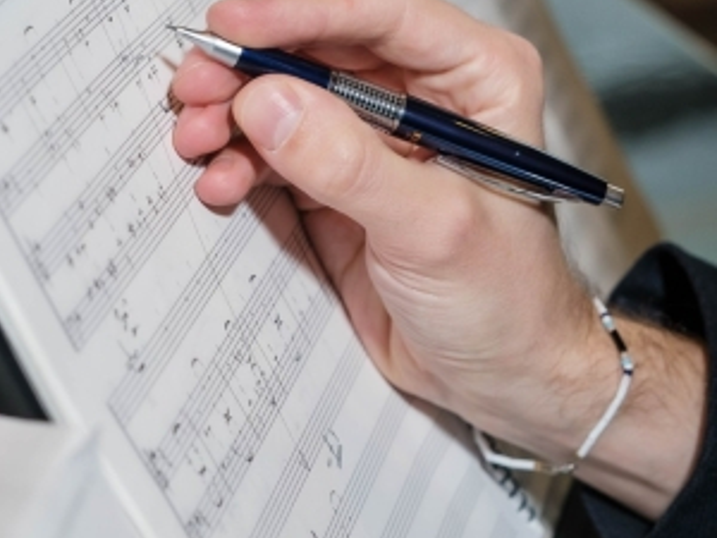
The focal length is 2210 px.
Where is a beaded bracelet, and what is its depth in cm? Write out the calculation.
Pixel: (593, 431)
Endpoints: (519, 469), (627, 350)
Size in pixels = √((627 - 519)² + (469 - 350)²) = 161 px
Actual size ≈ 4.7 cm
Depth = focal length · actual size / size in pixels = 2210 · 4.7 / 161 = 64.5 cm
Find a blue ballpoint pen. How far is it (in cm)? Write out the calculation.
Pixel: (429, 130)
Endpoints: (170, 25), (620, 206)
Size in pixels = √((620 - 170)² + (206 - 25)²) = 485 px
Actual size ≈ 13.1 cm
Depth = focal length · actual size / size in pixels = 2210 · 13.1 / 485 = 59.7 cm
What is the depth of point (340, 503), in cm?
57.6
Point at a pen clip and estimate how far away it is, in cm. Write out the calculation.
Pixel: (503, 182)
Endpoints: (436, 161), (574, 202)
Size in pixels = √((574 - 436)² + (202 - 161)²) = 144 px
Actual size ≈ 4.0 cm
Depth = focal length · actual size / size in pixels = 2210 · 4.0 / 144 = 61.4 cm
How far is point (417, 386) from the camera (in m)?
0.629
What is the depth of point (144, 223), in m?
0.539
